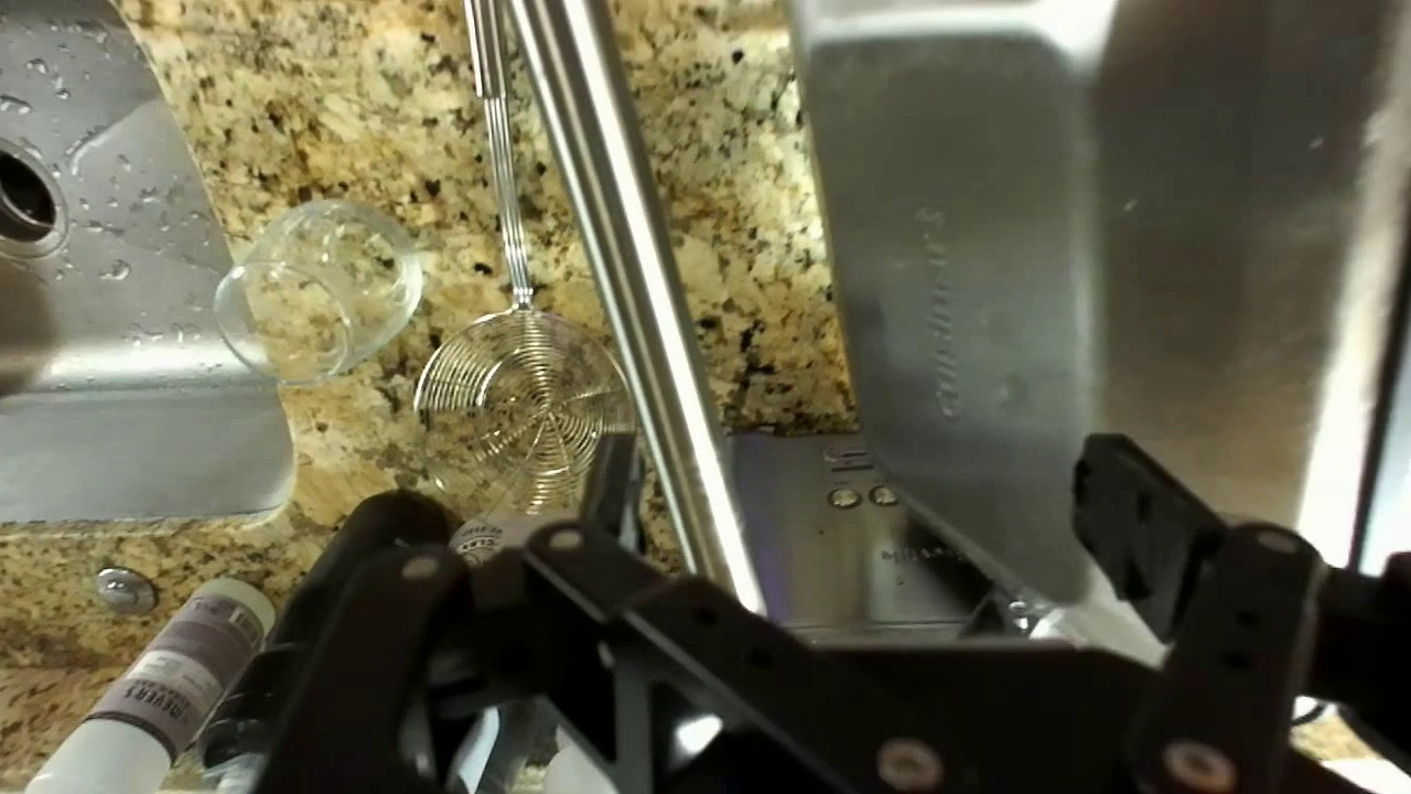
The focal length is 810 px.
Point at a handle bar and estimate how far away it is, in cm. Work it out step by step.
Position in the image: (634, 277)
Endpoints: (608, 316), (681, 294)
Size in the image = sqrt((681 - 608)^2 + (316 - 294)^2) = 76 px
True size: about 1.6 cm
Distance from the camera = focal length * true size / size in the image = 810 * 1.6 / 76 = 17.1 cm
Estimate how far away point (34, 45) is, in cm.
68.6
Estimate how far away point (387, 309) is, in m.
0.463
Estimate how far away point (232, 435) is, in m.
0.706
